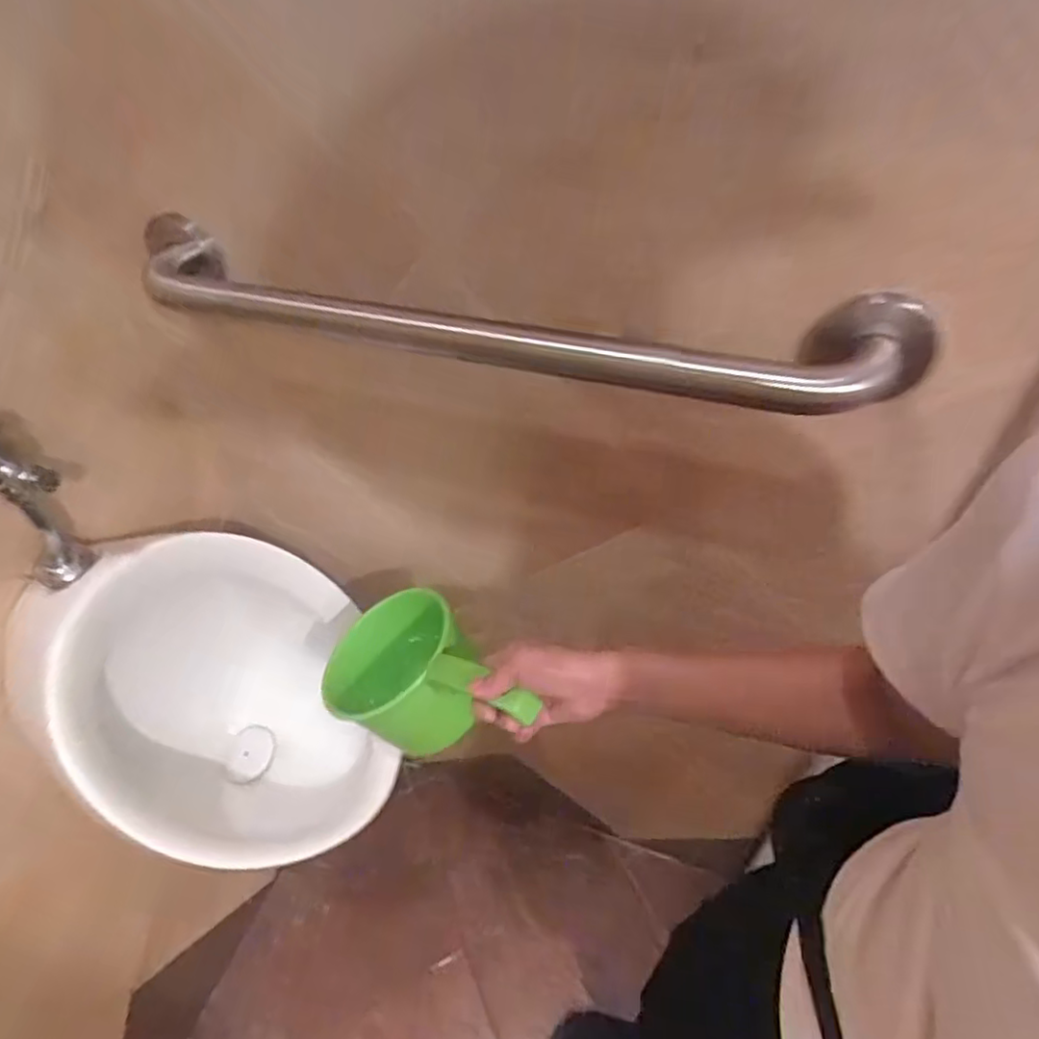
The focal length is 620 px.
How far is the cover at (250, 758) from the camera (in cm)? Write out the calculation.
Opposite edges: (250, 725), (249, 783)
True size ≈ 8.0 cm
Apparent size = √((250 − 249)² + (783 − 725)²) = 58 px
Distance from the camera = focal length × true size / apparent size = 620 × 8.0 / 58 = 85.5 cm
